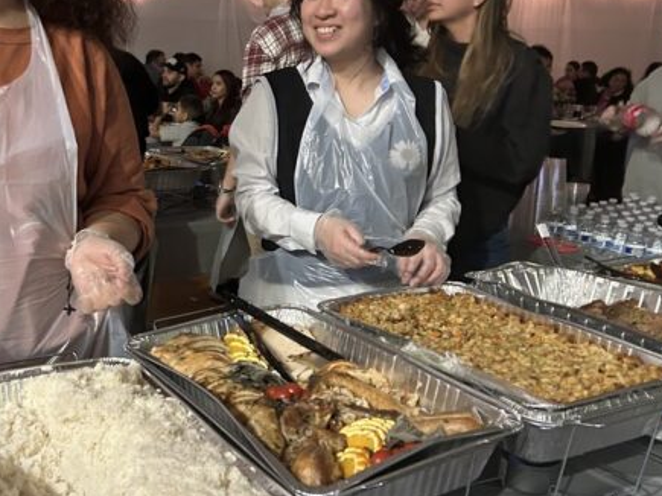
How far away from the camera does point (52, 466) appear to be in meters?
0.97

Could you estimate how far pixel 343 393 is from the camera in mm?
1232

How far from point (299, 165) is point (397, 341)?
0.59 m

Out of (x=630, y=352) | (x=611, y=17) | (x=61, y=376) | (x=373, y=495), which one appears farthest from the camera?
(x=611, y=17)

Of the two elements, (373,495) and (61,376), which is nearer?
(373,495)

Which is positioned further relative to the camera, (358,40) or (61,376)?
(358,40)

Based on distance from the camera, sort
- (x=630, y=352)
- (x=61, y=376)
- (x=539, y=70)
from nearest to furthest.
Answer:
1. (x=61, y=376)
2. (x=630, y=352)
3. (x=539, y=70)

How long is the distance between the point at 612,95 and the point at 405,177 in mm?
8216

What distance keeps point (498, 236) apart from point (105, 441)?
1.89m

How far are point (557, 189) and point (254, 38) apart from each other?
1.27 metres

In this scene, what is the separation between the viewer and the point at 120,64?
10.1 ft

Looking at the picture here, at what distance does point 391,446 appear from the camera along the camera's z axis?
3.51ft

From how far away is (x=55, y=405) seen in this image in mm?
1071

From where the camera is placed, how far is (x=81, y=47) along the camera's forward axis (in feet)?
4.37

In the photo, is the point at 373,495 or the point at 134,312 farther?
the point at 134,312

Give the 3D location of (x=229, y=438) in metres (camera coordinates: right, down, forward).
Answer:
(-0.14, 0.26, 1.04)

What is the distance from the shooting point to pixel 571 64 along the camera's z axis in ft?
34.5

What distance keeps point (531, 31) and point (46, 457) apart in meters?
13.2

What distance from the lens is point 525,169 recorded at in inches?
103

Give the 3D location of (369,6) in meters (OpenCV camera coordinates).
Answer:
(0.09, -0.55, 1.80)

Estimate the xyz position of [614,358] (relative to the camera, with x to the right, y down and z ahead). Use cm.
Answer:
(51, 20, 150)

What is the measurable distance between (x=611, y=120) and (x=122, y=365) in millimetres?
2479

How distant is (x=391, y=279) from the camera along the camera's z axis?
1892 mm
